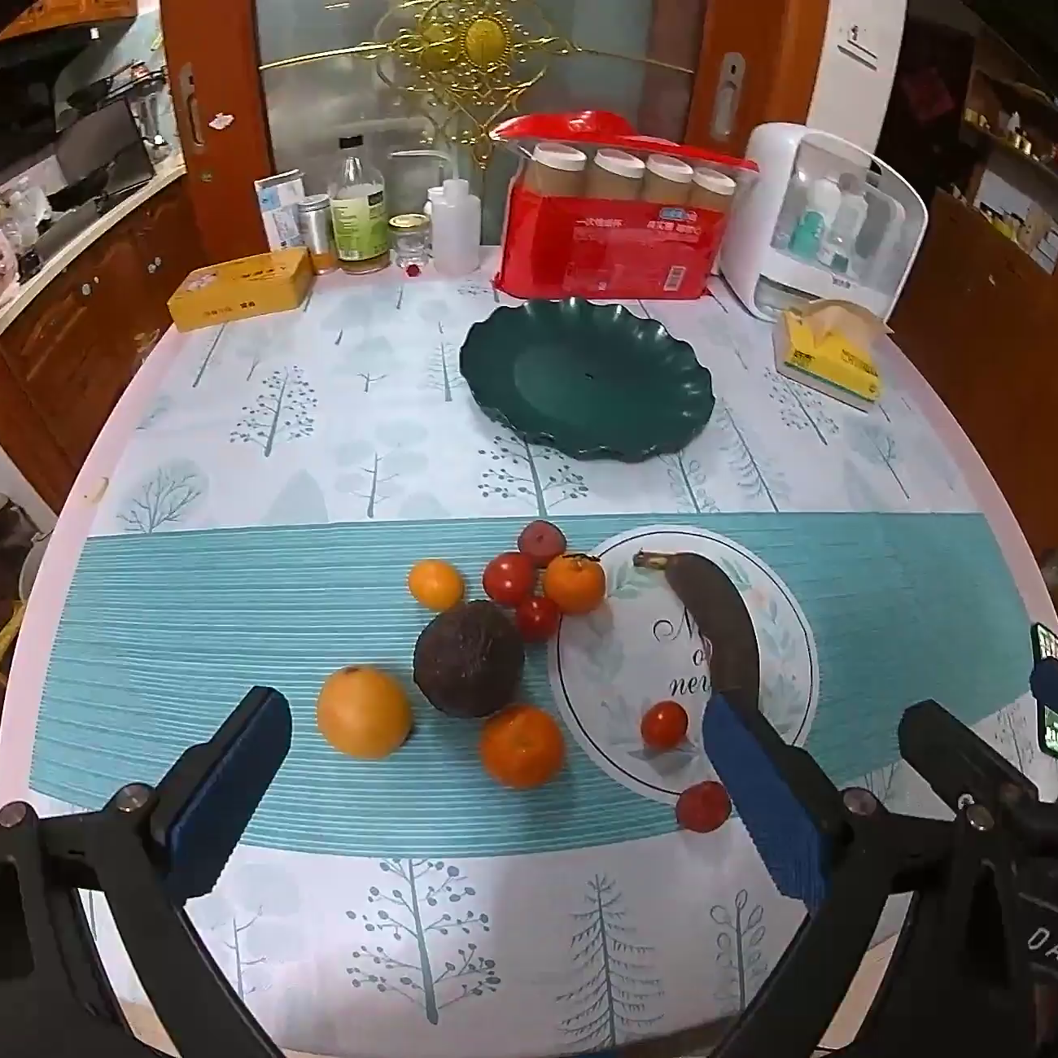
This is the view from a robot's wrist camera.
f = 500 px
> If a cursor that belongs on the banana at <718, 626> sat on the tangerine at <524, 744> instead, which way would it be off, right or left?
Left
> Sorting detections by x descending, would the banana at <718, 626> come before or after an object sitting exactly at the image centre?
Before
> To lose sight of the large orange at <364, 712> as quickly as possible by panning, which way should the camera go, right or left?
Right
